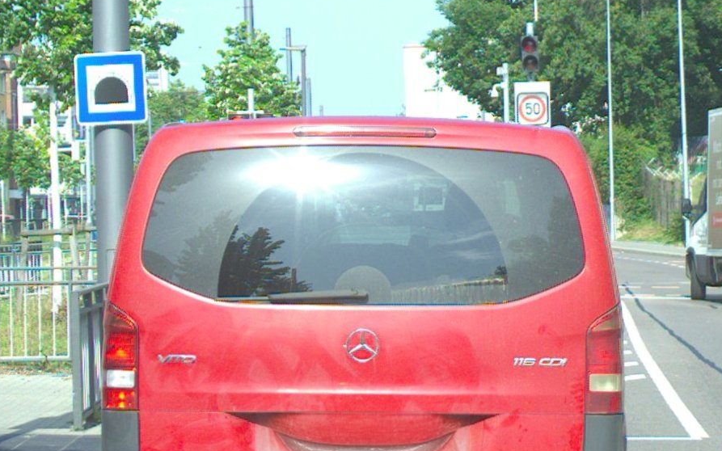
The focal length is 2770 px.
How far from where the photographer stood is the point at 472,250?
909 centimetres

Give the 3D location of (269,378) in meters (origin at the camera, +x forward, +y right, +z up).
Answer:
(9.06, -0.30, -0.50)

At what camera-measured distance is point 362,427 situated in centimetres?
910

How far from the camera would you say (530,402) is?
357 inches

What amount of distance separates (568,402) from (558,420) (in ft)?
0.23

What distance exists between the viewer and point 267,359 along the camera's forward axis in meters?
9.06

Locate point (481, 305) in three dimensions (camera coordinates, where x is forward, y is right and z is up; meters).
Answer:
(9.05, 0.39, -0.26)

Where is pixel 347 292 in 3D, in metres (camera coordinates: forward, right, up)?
(9.13, -0.05, -0.22)

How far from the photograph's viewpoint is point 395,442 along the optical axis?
916cm

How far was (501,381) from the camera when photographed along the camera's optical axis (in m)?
9.06

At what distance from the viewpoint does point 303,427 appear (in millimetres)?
9041

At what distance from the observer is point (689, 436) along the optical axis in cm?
1847

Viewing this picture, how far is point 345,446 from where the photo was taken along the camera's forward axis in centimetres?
908

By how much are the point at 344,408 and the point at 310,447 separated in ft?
0.89
